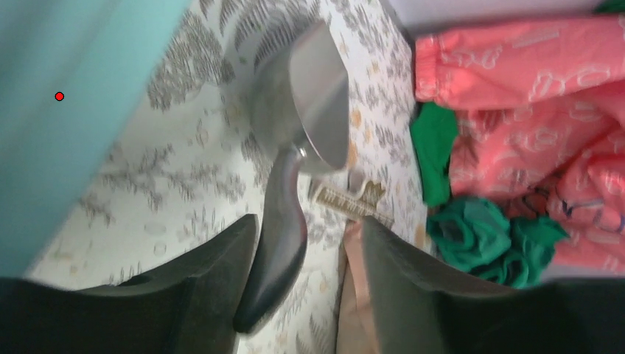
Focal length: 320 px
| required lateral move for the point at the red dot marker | Left. |
